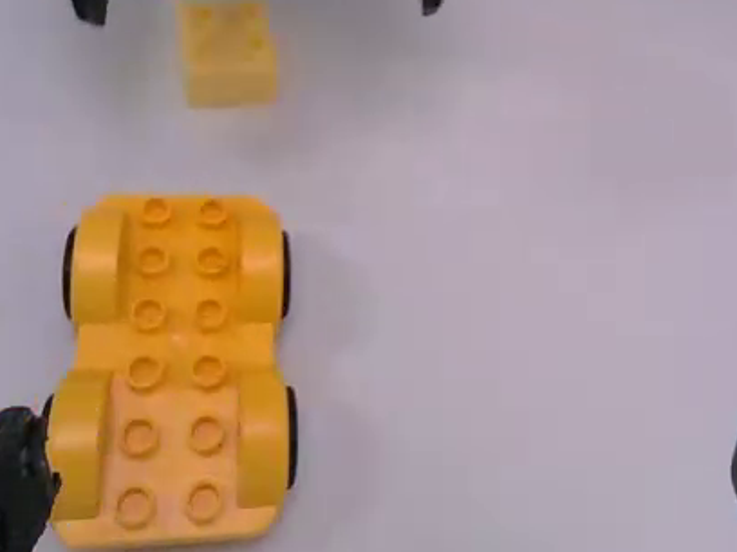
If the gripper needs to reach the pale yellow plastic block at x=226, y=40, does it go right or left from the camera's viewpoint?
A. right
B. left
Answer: B.
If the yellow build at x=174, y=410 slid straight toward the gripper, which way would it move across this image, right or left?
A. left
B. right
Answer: B.
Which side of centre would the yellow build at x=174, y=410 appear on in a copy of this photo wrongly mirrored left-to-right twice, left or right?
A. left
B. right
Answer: A.
